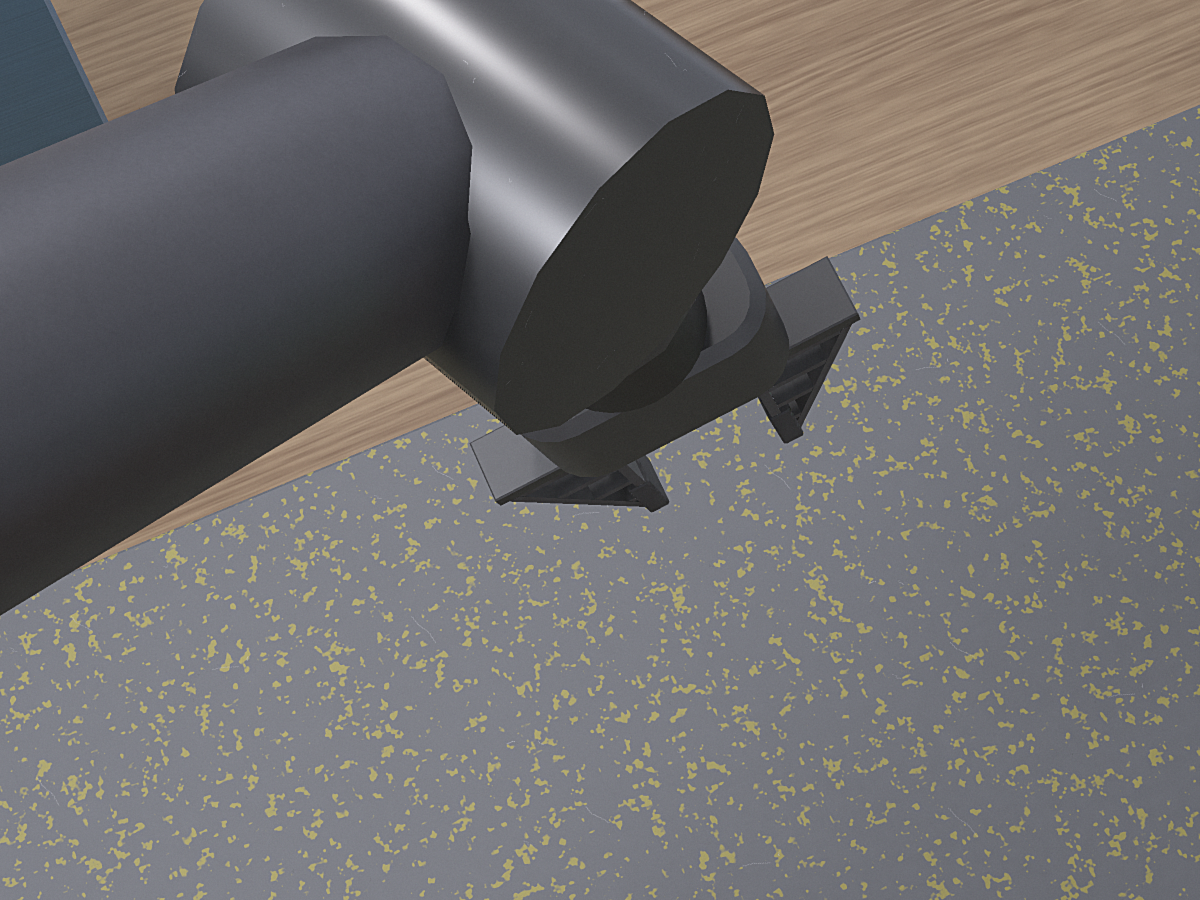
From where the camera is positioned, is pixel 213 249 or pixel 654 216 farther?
pixel 654 216

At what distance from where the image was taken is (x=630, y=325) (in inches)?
13.57

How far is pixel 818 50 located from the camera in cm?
210.8

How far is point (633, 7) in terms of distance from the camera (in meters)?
0.328

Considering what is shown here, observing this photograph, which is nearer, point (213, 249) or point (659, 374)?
point (213, 249)

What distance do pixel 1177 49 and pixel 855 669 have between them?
58.07 inches

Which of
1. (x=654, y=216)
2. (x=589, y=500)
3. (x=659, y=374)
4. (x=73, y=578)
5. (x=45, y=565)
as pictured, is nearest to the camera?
(x=45, y=565)

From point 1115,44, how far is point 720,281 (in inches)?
70.56

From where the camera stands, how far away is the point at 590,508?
2.852 feet

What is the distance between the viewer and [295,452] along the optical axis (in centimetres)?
192.2

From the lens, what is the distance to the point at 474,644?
2.767ft

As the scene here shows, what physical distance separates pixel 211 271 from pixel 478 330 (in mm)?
56

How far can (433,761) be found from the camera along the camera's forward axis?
0.822m

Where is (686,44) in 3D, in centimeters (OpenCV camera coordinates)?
(1.5, -7.1, 32.5)

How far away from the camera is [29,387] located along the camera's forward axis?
242 mm

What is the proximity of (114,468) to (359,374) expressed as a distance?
5.2cm

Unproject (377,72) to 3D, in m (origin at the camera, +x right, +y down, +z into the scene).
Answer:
(-0.036, -0.061, 0.300)

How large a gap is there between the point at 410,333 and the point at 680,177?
2.18 inches

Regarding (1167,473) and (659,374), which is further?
(1167,473)

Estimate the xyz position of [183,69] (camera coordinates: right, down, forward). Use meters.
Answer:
(-0.073, -0.067, 0.327)

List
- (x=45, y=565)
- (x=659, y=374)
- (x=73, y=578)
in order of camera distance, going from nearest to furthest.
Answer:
(x=45, y=565)
(x=659, y=374)
(x=73, y=578)

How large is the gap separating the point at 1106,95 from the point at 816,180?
0.343 m

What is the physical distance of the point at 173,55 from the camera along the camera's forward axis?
2.136m
